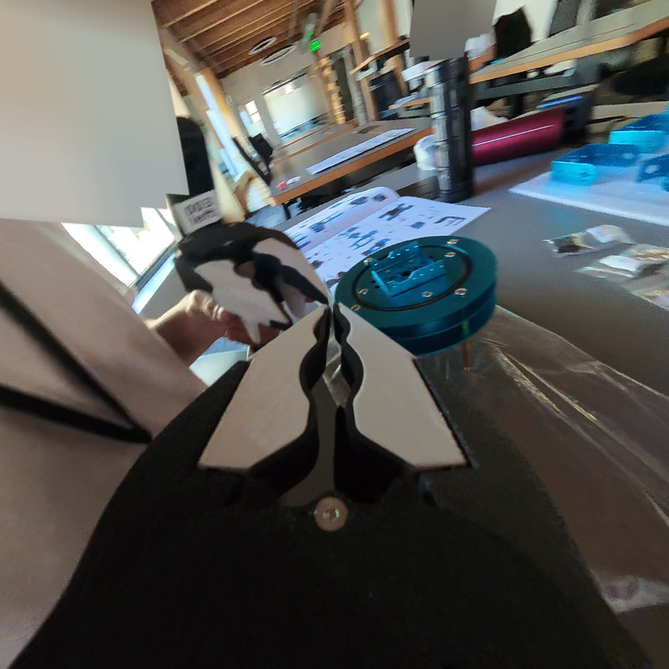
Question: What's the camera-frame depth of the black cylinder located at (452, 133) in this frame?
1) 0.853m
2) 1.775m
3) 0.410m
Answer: 3

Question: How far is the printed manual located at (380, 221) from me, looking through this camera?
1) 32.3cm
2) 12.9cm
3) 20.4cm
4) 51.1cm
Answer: 4

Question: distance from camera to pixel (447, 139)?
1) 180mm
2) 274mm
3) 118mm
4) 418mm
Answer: 4

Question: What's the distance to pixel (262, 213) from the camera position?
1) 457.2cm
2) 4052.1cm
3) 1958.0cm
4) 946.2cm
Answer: 1

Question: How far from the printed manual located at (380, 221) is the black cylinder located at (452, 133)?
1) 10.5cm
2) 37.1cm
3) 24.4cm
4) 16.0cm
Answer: 4

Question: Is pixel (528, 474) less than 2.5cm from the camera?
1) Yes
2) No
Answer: 2

